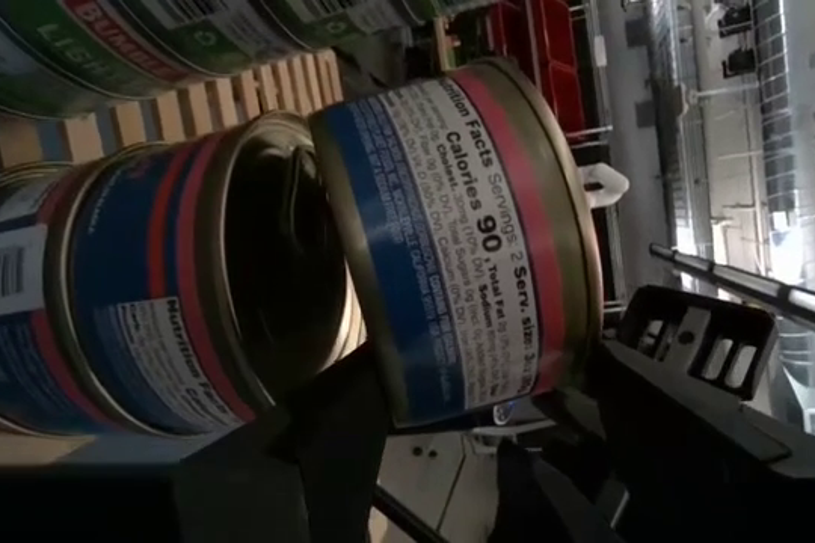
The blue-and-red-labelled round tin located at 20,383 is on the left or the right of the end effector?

Left.

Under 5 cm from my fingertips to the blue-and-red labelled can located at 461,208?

yes

